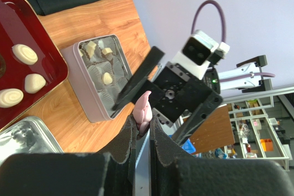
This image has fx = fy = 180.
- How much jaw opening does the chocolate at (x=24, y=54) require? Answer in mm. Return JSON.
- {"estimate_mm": 26}
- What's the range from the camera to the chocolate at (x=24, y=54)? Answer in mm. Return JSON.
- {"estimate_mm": 293}
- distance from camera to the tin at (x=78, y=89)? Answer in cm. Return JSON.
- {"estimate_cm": 38.6}
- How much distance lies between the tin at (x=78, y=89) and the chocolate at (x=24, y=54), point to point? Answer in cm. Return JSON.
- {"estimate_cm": 12.0}
